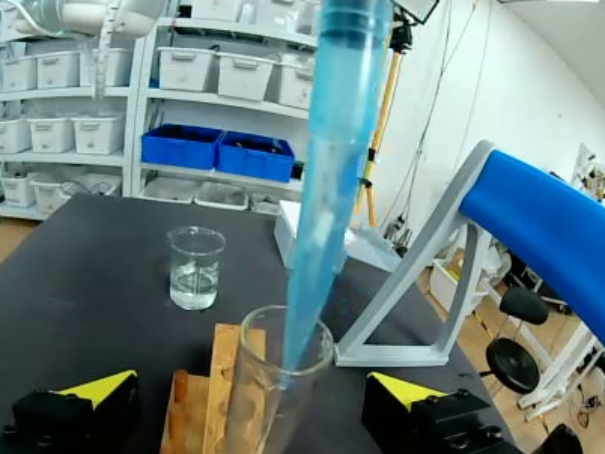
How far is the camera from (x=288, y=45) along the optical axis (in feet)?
5.882

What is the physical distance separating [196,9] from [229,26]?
0.212 metres

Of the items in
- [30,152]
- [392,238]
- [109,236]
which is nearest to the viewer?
[109,236]

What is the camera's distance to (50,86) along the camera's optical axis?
1.338 metres

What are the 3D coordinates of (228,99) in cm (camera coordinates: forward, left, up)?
(153.8, 36.5, 67.4)

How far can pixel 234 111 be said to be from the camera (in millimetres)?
2087

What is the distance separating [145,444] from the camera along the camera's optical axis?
18.5 cm

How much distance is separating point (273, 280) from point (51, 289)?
310mm

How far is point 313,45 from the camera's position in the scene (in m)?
1.519

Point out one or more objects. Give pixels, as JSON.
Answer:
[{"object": "beaker", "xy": [197, 266]}]

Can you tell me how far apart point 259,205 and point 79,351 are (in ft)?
5.896

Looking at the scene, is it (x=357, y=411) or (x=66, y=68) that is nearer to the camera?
(x=357, y=411)

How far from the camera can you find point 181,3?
1.585 m

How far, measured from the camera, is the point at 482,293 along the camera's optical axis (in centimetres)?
190.7

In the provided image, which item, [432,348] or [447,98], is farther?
[447,98]

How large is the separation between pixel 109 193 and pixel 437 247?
73.88 inches

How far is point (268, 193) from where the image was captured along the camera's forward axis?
2.296m

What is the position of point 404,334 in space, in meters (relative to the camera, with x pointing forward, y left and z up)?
(0.413, -0.147, -0.146)
